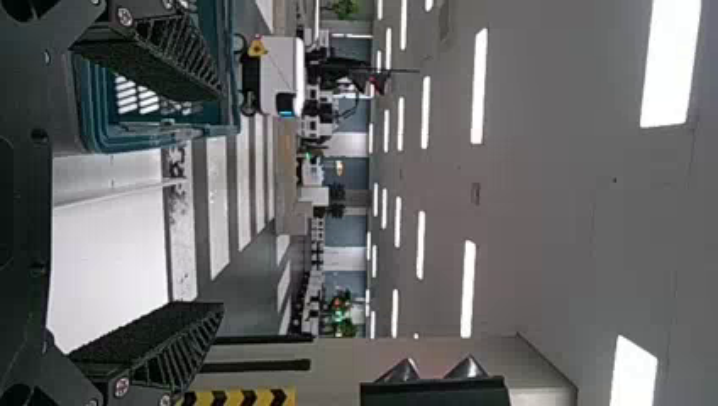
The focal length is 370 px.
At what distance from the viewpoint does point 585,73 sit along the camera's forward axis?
2.44 meters

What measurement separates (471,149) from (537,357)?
7.925 feet

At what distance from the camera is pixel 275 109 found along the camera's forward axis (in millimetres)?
3634

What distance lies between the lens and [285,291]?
25.922ft

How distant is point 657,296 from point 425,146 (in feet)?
16.04

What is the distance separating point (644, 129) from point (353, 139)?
1044.3 centimetres

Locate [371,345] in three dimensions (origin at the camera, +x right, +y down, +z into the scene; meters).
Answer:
(0.104, 1.206, 3.047)

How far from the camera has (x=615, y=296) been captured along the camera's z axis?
2155 millimetres

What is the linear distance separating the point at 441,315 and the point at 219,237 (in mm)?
3567

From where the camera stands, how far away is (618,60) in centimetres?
214.0

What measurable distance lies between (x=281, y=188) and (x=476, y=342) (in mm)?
4655

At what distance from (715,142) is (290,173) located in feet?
21.10

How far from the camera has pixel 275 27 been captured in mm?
6123

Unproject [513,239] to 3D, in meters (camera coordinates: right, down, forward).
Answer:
(1.424, 0.352, 3.372)

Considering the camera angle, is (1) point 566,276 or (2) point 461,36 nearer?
(1) point 566,276

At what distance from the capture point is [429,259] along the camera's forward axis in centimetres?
621.6

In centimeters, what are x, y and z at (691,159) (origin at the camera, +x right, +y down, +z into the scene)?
(154.8, -19.3, 169.4)

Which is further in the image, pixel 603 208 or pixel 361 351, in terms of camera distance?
pixel 361 351

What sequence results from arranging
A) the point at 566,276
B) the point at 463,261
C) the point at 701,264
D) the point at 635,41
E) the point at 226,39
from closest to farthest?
the point at 226,39
the point at 701,264
the point at 635,41
the point at 566,276
the point at 463,261

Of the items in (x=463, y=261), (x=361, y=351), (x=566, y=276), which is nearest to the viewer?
(x=566, y=276)

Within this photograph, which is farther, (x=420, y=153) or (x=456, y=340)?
(x=420, y=153)

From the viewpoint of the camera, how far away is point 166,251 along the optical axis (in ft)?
7.46

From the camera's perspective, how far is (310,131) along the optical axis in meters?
9.09
